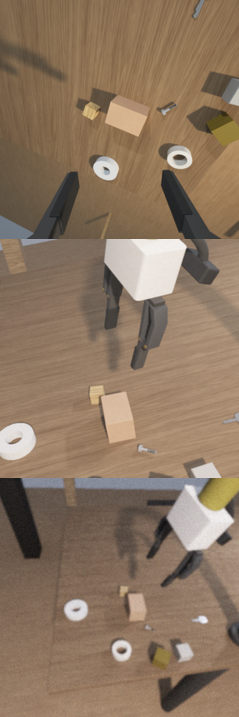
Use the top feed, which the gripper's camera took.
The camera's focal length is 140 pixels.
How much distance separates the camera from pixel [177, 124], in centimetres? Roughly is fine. Maybe 30 centimetres.
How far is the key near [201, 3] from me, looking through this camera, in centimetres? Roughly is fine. The key near [201, 3] sits about 21 centimetres away.
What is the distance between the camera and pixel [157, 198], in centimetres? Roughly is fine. It's about 41 centimetres away.
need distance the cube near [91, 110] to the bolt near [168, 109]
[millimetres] The distance is about 162 millimetres.
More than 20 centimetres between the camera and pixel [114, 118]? Yes
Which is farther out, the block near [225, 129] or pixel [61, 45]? Looks like pixel [61, 45].
